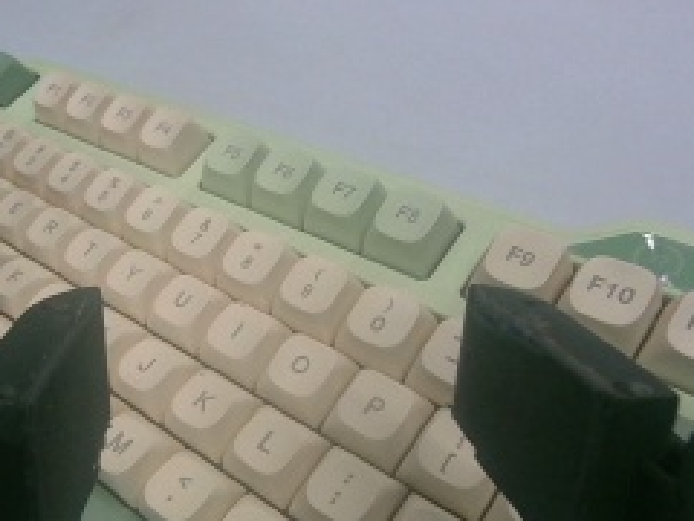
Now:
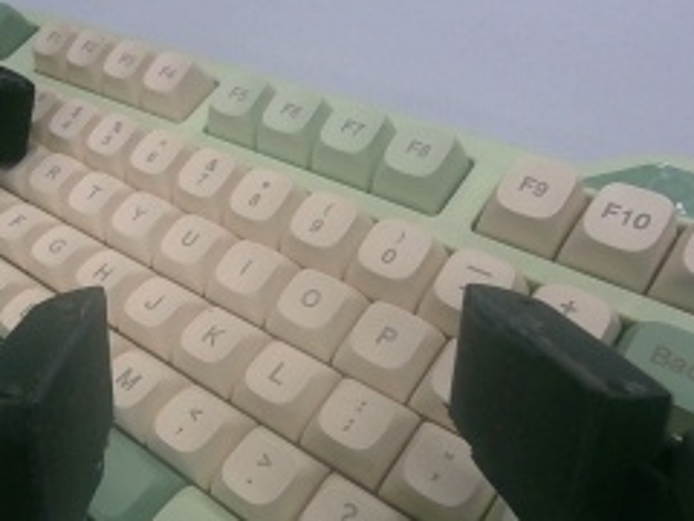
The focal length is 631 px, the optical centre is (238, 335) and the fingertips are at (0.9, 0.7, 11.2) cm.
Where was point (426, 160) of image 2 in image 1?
[415, 226]
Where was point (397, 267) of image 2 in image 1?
[385, 335]
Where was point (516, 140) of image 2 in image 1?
[503, 206]
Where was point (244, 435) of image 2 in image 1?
[232, 504]
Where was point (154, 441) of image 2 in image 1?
[145, 508]
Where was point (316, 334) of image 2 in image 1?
[305, 401]
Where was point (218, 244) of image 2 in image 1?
[210, 306]
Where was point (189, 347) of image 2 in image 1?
[180, 413]
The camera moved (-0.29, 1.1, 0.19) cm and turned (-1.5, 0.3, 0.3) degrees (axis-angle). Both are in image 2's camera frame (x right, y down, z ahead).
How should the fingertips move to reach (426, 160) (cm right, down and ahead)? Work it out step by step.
Match in image 1: (415, 226)
Lens distortion: small
Corrected for the turn = (415, 226) rotated by (1.5, -0.3, -0.3) degrees = (412, 208)
Parallax in y = 208 - 160 = 48 px
Pixels from centre = 208 - 335 = -127 px
Depth = (focal length * move down - pixels from centre * move ahead) / parallax = (631 * 1.1 - (-127) * 0.19) / 48 = (694.1 - (-24.13)) / 48 = 718.23 / 48 = 15.0 cm
Right of the camera = (x - centre x) * depth / focal length = (426 - 238) * 15.0 / 631 = 4.5 cm
Down from the camera = (y - centre y) * depth / focal length = (160 - 335) * 15.0 / 631 = -4.2 cm
Offset = (right, down, depth) - fingertips = (4.5, -4.2, 15.0) - (0.9, 0.7, 11.2) = (3.6, -4.9, 3.8) cm
Between the fingers? no
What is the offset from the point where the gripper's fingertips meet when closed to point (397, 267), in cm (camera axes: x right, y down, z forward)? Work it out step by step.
Match in image 1: (385, 335)
Lens distortion: small
Corrected for the turn = (385, 335) rotated by (1.5, -0.3, -0.3) degrees = (382, 318)
Parallax in y = 318 - 267 = 51 px
Pixels from centre = 318 - 335 = -17 px
Depth = (focal length * move down - pixels from centre * move ahead) / parallax = (631 * 1.1 - (-17) * 0.19) / 51 = (694.1 - (-3.23)) / 51 = 697.33 / 51 = 13.7 cm
Right of the camera = (x - centre x) * depth / focal length = (397 - 238) * 13.7 / 631 = 3.5 cm
Down from the camera = (y - centre y) * depth / focal length = (267 - 335) * 13.7 / 631 = -1.5 cm
Offset = (right, down, depth) - fingertips = (3.5, -1.5, 13.7) - (0.9, 0.7, 11.2) = (2.6, -2.2, 2.5) cm
Between the fingers? no
